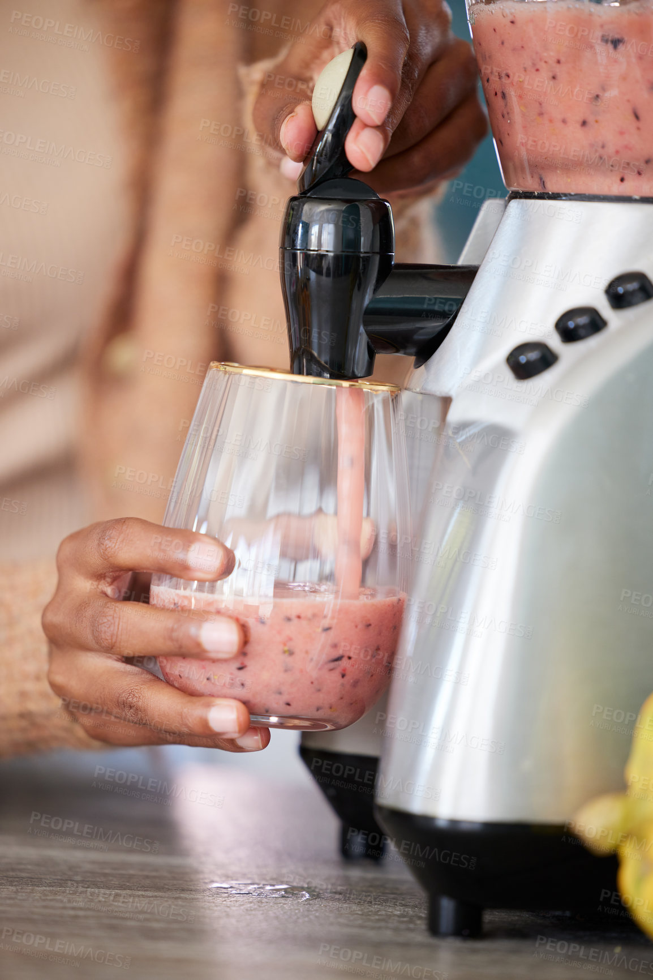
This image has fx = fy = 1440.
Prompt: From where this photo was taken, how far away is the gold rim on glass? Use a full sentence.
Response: The camera is separated from the gold rim on glass by 514mm.

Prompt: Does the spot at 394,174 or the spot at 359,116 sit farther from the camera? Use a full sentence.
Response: Between the spot at 394,174 and the spot at 359,116, the greater distance from the camera belongs to the spot at 394,174.

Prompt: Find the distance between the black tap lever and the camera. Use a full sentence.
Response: In camera coordinates, the black tap lever has a depth of 511mm.

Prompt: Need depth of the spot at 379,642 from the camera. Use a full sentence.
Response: Looking through the camera, the spot at 379,642 is about 528mm away.

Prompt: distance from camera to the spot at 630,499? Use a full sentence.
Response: The depth of the spot at 630,499 is 507mm.

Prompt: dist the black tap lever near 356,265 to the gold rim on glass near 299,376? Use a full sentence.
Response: distance from the black tap lever near 356,265 to the gold rim on glass near 299,376 is roughly 44mm

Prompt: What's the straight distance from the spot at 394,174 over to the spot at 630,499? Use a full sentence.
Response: The distance of the spot at 394,174 from the spot at 630,499 is about 230mm.

